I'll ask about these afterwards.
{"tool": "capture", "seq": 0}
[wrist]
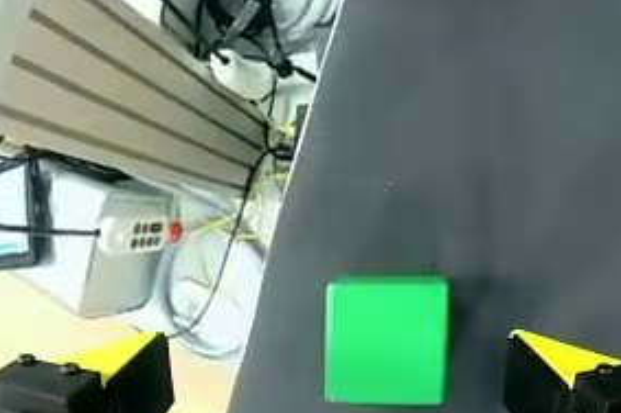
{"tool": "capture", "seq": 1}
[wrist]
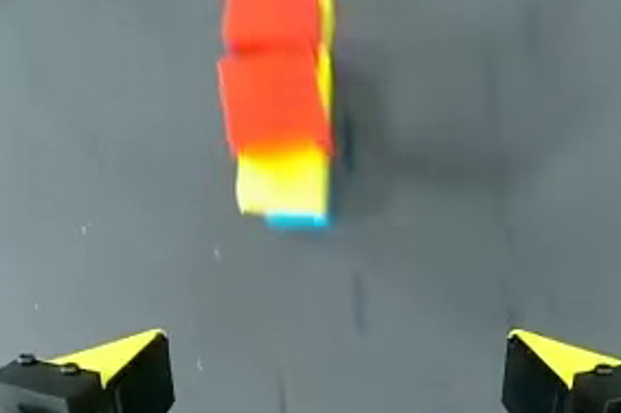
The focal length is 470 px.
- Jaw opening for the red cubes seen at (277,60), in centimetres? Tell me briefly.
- 3.2 centimeters, roughly.
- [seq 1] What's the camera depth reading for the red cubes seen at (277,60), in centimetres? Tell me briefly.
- 14.2 centimeters.
